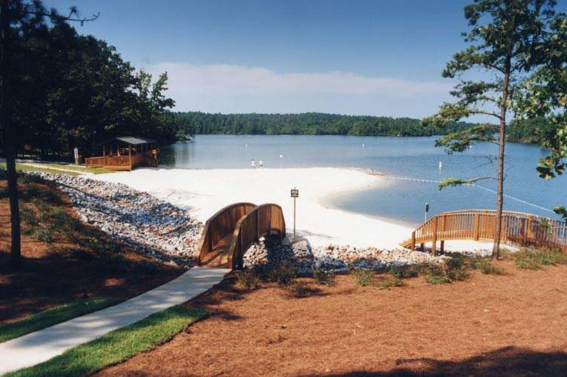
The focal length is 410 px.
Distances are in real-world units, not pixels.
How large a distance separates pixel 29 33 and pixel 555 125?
1103cm

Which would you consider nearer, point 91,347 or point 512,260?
point 91,347

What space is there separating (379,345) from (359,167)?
61187mm

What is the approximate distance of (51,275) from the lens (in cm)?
1001

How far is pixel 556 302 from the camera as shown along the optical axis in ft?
29.1

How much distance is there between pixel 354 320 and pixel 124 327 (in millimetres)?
4078

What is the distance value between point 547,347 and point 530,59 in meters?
10.5

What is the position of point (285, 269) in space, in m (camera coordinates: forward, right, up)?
(10.80, 0.05, -2.14)

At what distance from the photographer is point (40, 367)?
18.0 feet

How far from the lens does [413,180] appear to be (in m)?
52.4

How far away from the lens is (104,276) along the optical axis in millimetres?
10422

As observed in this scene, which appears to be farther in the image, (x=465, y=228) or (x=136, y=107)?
(x=136, y=107)

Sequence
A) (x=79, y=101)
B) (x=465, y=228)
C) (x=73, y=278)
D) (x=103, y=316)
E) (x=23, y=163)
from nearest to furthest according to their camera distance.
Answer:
(x=103, y=316) → (x=73, y=278) → (x=465, y=228) → (x=23, y=163) → (x=79, y=101)

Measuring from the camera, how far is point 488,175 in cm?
6066

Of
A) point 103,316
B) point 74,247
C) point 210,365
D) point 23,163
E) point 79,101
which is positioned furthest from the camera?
point 79,101

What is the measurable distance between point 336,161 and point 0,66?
234ft

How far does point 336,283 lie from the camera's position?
10492 mm

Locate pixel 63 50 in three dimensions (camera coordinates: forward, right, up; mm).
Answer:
(10648, -5709, 3581)

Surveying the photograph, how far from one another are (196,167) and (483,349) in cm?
5554

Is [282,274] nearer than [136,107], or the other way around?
[282,274]

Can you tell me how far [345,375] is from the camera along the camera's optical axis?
527 centimetres

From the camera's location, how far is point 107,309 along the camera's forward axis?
785 cm

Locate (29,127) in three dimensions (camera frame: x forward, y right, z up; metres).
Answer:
(27.00, -16.72, 4.04)
